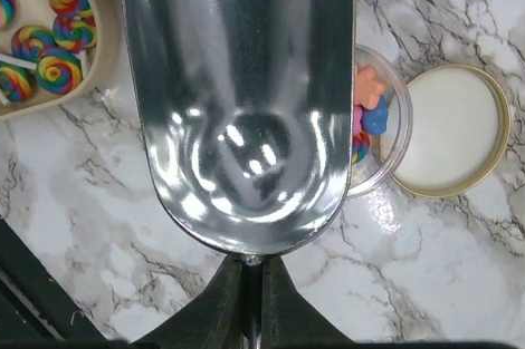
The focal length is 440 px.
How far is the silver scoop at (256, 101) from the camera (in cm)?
12.1
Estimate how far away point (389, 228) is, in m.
0.310
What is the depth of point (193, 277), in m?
0.311
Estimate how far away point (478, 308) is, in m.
0.340
